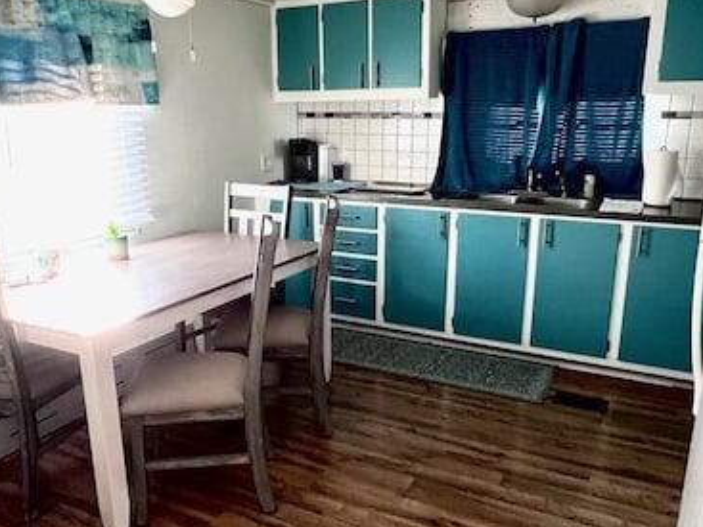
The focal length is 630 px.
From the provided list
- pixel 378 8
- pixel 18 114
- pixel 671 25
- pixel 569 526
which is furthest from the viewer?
pixel 378 8

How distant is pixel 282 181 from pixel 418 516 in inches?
109

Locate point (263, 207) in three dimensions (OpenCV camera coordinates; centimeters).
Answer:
(-51, -32, 362)

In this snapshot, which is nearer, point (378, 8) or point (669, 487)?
point (669, 487)

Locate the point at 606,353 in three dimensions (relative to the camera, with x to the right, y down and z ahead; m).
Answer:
(1.36, 0.49, 3.47)

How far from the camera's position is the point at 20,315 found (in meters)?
2.05

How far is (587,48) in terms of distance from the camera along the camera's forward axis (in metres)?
3.65

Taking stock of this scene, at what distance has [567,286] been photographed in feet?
11.4

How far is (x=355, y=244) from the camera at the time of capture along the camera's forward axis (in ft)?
13.3

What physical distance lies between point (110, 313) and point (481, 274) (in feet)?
7.35

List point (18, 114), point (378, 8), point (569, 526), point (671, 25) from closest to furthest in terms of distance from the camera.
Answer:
point (569, 526), point (18, 114), point (671, 25), point (378, 8)

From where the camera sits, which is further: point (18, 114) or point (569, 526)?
point (18, 114)

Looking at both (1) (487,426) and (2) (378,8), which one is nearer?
(1) (487,426)

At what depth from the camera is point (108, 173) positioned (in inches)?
122

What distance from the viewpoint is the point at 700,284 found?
1476 millimetres

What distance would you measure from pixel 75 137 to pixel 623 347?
296cm

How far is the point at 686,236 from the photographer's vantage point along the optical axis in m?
3.16

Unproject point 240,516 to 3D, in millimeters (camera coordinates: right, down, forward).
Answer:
(-409, 926, 2273)

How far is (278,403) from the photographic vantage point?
319 centimetres

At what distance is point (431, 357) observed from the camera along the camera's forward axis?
3.71 metres

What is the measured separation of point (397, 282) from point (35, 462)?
7.67 ft

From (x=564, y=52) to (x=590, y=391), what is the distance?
74.0 inches

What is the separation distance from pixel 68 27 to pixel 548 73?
101 inches
